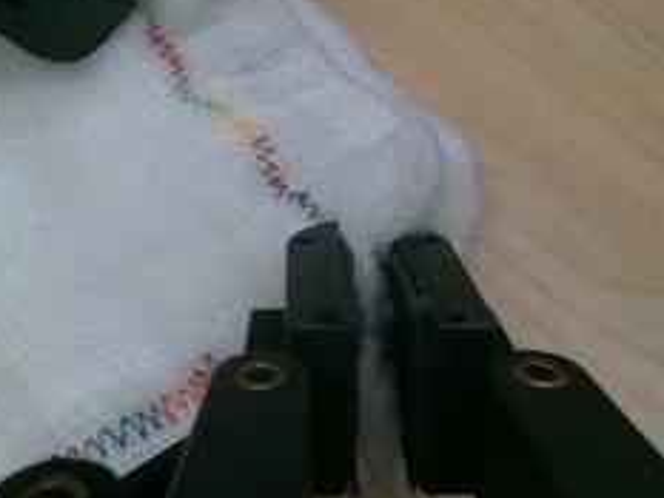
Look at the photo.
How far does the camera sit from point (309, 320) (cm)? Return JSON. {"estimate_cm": 7.2}
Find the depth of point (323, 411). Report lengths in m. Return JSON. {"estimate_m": 0.073}
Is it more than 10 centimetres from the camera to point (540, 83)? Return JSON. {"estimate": true}
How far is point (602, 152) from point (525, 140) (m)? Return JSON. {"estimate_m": 0.016}
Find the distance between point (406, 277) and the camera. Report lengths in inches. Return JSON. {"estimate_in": 3.3}
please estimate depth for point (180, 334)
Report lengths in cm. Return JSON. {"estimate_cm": 8.8}
